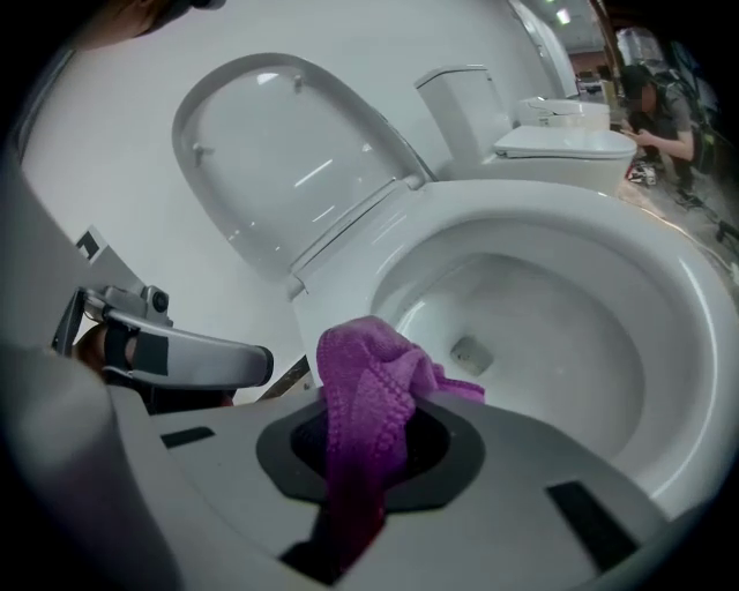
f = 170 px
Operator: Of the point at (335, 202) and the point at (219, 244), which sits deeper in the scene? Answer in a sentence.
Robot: Of the point at (335, 202) and the point at (219, 244), the camera is farther from the point at (219, 244).
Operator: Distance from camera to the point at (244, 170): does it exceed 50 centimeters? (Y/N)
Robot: N
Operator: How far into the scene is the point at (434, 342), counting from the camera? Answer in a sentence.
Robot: In camera coordinates, the point at (434, 342) has a depth of 35.0 centimeters.
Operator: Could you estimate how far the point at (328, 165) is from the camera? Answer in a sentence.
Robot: The point at (328, 165) appears at a camera distance of 31.8 centimeters.
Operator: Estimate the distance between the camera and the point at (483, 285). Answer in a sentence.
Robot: From where the picture was taken, the point at (483, 285) is about 30.5 centimeters away.
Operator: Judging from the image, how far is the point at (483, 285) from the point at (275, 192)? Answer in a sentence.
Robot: A string stretched from the point at (483, 285) to the point at (275, 192) would measure 45.2 centimeters.
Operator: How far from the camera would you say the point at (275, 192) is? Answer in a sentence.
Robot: The distance from the camera to the point at (275, 192) is 29.8 centimeters.
